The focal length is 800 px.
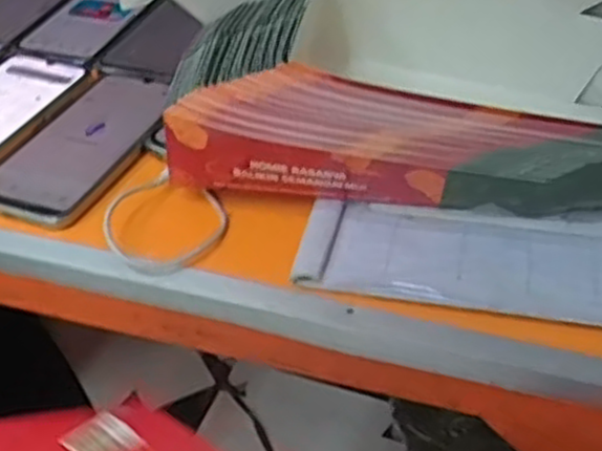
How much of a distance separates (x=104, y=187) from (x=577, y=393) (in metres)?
0.32

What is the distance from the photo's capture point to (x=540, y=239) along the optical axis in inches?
18.82

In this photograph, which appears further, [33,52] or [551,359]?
[33,52]

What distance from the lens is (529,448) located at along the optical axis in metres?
0.45

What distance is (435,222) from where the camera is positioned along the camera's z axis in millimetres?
493

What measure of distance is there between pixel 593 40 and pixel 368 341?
0.27 metres

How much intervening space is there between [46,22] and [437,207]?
1.349 feet

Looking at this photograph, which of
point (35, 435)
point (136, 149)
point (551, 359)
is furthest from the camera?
point (136, 149)

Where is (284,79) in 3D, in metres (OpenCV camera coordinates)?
(-0.009, -0.080, 0.436)

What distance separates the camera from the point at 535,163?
43.0 cm

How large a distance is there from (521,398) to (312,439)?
687 millimetres

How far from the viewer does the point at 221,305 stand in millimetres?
456

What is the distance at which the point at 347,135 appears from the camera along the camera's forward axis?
1.445ft

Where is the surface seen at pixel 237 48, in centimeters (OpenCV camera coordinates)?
(-3.8, -10.6, 47.7)

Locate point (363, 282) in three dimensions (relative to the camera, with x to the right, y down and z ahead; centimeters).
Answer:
(3.6, 3.3, 45.4)

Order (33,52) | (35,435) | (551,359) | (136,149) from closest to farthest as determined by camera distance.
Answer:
(35,435), (551,359), (136,149), (33,52)

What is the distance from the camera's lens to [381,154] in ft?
1.45

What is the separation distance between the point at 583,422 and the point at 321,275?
0.532 ft

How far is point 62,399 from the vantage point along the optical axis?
3.571 feet

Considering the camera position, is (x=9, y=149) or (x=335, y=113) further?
(x=9, y=149)

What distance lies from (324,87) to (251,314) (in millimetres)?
133

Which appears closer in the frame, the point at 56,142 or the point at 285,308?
the point at 285,308

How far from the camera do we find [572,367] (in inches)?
16.22
